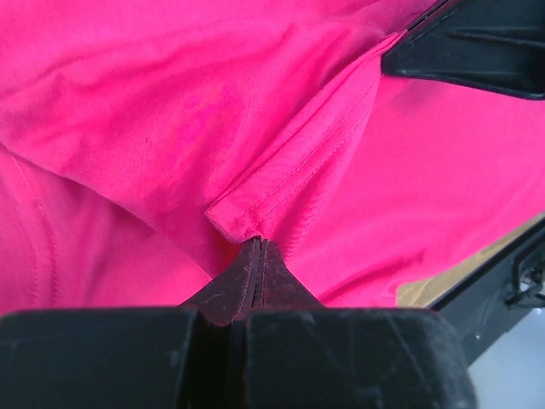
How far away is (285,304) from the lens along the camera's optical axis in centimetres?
7.7

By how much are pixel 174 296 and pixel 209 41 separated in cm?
13.7

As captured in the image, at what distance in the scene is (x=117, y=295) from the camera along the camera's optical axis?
0.17 meters

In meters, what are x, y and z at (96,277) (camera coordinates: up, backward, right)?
(-0.034, -0.167, -0.090)

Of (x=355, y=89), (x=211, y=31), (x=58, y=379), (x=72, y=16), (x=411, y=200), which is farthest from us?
(x=411, y=200)

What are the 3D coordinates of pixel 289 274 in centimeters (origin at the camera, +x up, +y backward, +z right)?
(-2.0, -10.1, 0.5)

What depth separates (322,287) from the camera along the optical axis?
251 millimetres

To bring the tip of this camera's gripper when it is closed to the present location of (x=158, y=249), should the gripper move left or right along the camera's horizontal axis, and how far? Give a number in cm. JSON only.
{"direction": "left", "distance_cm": 5.7}

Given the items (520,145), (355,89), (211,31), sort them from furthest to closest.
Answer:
(520,145) > (355,89) > (211,31)

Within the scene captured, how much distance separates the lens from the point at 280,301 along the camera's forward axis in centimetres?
8.0

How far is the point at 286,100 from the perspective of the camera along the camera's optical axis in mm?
184

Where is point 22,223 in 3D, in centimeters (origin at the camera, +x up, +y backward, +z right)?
(-0.6, -14.5, -11.1)

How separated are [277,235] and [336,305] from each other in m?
0.10

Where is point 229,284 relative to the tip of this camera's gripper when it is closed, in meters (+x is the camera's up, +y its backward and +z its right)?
(-0.005, 0.057, -0.007)

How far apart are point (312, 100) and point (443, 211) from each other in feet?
0.65

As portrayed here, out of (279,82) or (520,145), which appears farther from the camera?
(520,145)

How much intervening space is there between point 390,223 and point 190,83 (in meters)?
0.19

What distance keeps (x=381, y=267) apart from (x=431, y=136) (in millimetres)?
116

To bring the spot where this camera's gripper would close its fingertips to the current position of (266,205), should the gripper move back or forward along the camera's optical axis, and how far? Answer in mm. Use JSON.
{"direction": "forward", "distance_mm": 24}

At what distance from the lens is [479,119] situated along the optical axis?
0.30 metres

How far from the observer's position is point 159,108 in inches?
6.14

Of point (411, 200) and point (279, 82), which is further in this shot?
point (411, 200)

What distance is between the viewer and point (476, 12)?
0.15 meters

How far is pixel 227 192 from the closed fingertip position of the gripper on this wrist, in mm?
39

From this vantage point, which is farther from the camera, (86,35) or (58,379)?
(86,35)

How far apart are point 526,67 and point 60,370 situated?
201mm

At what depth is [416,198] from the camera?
0.28 meters
